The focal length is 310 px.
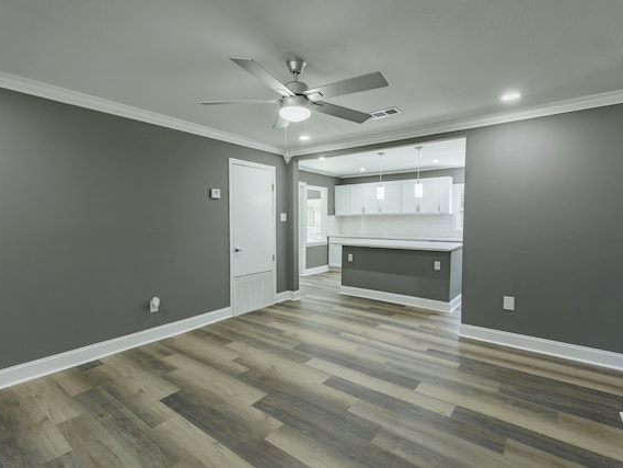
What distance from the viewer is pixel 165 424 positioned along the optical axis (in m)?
2.07

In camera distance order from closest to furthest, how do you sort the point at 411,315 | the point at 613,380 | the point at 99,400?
the point at 99,400 < the point at 613,380 < the point at 411,315

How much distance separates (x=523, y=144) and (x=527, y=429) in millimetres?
2647

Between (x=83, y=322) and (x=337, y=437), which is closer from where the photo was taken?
(x=337, y=437)

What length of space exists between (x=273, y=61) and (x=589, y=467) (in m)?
3.12

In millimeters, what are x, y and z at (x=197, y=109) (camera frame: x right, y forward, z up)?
(-1184, 3191, 1294)

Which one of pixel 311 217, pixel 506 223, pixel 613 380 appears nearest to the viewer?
pixel 613 380

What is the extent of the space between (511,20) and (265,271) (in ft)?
13.1

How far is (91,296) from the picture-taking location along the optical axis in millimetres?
2959

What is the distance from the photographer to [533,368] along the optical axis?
294 centimetres

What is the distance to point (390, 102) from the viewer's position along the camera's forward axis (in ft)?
10.1

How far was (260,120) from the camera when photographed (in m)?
3.56

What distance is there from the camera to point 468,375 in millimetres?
2797

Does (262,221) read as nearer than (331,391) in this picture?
No

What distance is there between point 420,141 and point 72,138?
379 cm

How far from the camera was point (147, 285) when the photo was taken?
3399 mm

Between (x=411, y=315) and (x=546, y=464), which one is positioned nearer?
(x=546, y=464)

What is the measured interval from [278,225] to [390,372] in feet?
9.69

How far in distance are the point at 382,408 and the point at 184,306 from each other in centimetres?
257

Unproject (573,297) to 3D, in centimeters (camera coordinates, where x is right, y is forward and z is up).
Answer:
(256, 316, -62)

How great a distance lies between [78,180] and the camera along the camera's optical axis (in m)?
2.85

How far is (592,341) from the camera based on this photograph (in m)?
3.09

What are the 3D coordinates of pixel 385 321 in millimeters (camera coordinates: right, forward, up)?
(984, 4201, -1166)
